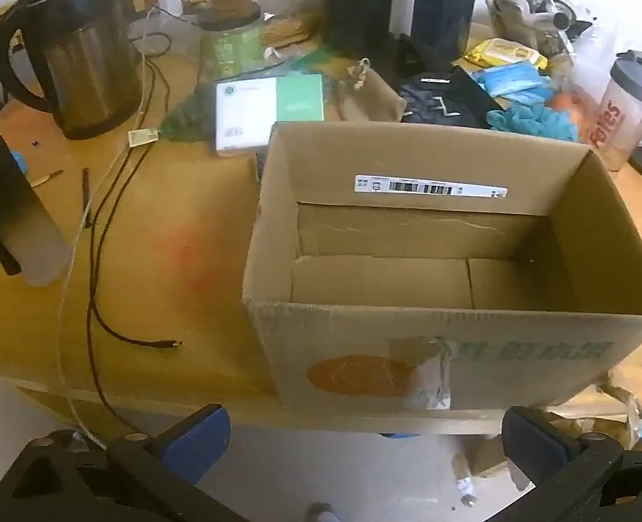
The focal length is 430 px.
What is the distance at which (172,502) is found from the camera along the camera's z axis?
0.064 metres

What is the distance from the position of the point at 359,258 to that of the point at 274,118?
19.9cm

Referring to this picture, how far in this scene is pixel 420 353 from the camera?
232 millimetres

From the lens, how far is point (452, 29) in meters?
0.595

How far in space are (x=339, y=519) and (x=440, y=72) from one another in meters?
0.926

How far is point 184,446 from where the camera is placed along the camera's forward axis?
10.0 cm

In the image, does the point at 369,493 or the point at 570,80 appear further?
the point at 369,493

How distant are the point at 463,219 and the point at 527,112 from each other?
200mm

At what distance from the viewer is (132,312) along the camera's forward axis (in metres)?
0.396

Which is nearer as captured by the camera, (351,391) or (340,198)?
(351,391)

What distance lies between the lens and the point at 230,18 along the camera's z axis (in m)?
0.536

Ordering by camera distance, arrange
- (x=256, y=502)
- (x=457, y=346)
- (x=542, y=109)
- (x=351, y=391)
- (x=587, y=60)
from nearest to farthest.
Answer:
(x=457, y=346) → (x=351, y=391) → (x=542, y=109) → (x=587, y=60) → (x=256, y=502)

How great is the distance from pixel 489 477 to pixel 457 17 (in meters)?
1.012

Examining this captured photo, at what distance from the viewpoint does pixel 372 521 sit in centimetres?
87.0

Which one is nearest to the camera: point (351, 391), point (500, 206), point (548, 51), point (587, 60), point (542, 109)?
point (351, 391)

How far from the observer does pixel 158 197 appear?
1.589 feet

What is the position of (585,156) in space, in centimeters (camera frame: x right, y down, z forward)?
(20.7, -9.0, 28.8)

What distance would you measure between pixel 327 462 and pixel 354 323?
881mm

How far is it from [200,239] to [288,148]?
17.8cm

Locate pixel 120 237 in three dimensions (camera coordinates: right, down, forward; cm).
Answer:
(-22.9, -3.2, 45.2)

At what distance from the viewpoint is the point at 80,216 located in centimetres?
47.7

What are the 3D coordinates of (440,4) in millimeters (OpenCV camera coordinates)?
(166, -395, 549)
